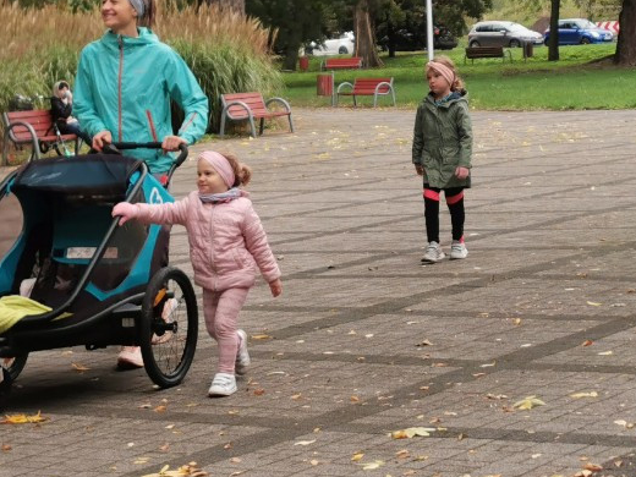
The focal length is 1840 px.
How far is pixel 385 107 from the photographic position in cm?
3702

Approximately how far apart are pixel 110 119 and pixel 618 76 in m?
36.6

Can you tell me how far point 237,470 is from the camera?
665cm

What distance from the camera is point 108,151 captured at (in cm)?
856

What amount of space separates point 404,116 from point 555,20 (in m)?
32.2

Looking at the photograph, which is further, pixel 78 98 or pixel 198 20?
pixel 198 20

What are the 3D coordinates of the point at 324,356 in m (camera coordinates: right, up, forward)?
(0.03, -0.57, 8.89)

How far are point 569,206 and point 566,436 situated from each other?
8745 millimetres

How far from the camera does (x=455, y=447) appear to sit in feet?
22.2

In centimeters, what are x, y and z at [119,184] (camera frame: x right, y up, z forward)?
(-91, 25, 844)

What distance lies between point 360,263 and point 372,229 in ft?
7.10

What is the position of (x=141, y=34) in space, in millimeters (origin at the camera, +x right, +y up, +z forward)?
(-857, 989, 8961)

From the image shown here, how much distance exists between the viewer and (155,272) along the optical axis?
27.7ft

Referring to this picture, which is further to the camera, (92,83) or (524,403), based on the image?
(92,83)

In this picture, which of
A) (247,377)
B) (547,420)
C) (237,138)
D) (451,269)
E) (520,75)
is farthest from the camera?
(520,75)

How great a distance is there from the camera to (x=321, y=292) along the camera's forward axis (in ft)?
36.5

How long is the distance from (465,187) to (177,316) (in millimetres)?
3724

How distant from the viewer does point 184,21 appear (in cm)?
3006

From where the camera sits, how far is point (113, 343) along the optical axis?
829 centimetres

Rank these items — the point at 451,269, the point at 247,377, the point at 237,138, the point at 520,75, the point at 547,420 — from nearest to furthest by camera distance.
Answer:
the point at 547,420 → the point at 247,377 → the point at 451,269 → the point at 237,138 → the point at 520,75

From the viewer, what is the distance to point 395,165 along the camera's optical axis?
70.2 ft

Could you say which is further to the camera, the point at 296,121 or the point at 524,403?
the point at 296,121

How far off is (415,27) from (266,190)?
198 feet
